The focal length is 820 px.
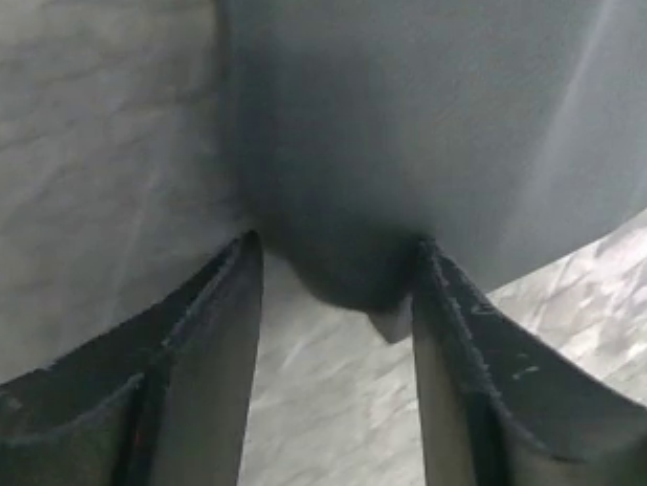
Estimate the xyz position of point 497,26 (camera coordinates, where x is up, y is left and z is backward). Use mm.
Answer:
(37, -30, -136)

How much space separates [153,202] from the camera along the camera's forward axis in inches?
5.48

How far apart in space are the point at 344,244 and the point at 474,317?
45 millimetres

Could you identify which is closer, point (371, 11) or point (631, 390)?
point (371, 11)

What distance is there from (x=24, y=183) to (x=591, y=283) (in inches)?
5.97

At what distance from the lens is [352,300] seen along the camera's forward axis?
156 mm

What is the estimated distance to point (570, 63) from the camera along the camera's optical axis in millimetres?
148

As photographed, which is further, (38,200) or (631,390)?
(631,390)

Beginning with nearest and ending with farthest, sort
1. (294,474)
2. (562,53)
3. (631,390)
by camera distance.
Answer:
(562,53)
(294,474)
(631,390)

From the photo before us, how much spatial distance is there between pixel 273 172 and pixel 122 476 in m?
0.075

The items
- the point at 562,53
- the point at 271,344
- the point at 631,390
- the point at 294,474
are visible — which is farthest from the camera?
the point at 631,390

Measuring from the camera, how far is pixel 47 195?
0.423 feet

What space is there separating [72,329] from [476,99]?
7.9 cm

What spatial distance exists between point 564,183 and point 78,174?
0.094 m

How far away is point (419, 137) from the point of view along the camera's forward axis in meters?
0.141

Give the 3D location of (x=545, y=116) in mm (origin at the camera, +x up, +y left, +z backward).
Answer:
(24, -42, -151)

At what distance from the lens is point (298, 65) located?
0.421 ft

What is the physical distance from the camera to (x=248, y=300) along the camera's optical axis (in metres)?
0.138

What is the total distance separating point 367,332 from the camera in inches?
7.12

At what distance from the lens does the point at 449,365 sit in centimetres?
9.0

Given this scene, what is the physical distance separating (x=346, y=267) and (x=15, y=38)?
0.221ft

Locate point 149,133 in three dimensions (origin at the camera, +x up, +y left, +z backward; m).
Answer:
(0.018, 0.028, -0.133)

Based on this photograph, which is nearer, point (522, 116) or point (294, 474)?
point (522, 116)
